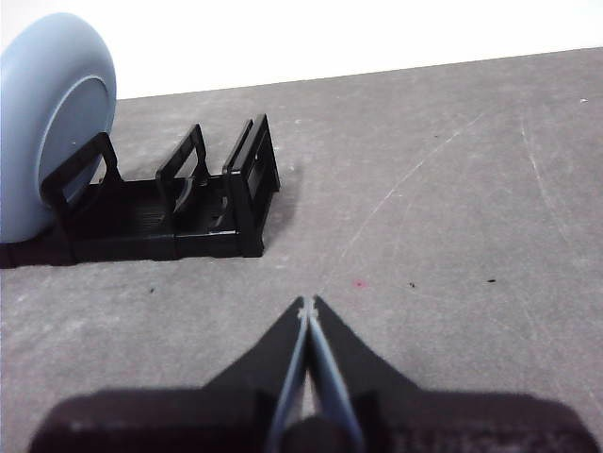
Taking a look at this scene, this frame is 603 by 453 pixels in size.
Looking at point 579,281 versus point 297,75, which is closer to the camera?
point 579,281

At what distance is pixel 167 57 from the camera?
2.488 ft

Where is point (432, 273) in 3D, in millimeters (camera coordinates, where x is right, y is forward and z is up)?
(90, 308, -35)

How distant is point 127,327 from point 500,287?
0.259m

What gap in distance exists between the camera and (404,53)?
73.2 cm

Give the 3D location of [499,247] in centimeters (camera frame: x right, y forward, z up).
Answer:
(14.4, 32.1, -1.7)

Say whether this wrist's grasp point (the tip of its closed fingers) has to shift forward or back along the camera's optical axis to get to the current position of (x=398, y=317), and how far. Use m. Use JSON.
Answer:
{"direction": "forward", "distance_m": 0.144}

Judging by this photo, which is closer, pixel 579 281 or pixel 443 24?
pixel 579 281

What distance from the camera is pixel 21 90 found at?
278mm

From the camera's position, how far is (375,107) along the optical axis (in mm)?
601

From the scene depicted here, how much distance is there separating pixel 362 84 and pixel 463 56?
0.620 feet

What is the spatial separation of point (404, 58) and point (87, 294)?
62.7 centimetres

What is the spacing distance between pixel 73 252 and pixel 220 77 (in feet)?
1.648

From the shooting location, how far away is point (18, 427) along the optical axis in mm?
243

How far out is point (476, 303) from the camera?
279 millimetres

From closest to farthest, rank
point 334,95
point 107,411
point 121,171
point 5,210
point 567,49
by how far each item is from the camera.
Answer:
1. point 107,411
2. point 5,210
3. point 121,171
4. point 334,95
5. point 567,49

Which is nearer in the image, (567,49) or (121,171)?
(121,171)

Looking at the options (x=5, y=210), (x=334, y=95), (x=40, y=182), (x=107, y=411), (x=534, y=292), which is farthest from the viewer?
(x=334, y=95)

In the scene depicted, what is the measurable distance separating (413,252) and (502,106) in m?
0.319

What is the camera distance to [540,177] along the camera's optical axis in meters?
0.393

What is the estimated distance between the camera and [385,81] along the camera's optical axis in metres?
0.691

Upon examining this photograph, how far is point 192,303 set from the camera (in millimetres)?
313

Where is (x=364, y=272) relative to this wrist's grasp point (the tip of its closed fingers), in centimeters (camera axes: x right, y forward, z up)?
(4.1, 18.4, -0.9)

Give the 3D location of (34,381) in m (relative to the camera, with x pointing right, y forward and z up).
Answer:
(-0.174, 0.270, -0.099)

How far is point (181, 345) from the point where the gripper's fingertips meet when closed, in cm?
17.8

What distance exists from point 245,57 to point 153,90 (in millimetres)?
188

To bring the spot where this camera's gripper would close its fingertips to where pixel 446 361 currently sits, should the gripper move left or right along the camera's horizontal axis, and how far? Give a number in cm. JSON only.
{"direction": "right", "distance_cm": 7.9}
